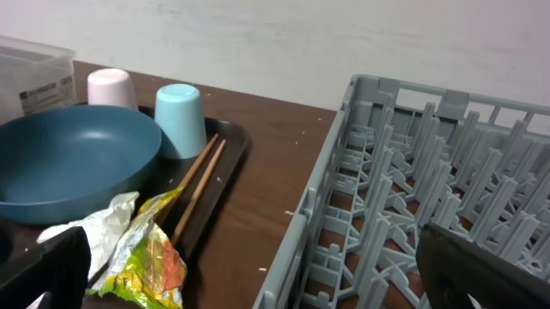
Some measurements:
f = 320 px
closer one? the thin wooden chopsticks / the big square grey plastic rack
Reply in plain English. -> Between the thin wooden chopsticks and the big square grey plastic rack, the lens is nearest to the big square grey plastic rack.
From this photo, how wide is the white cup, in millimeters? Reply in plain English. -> The real-world width of the white cup is close to 62 millimeters.
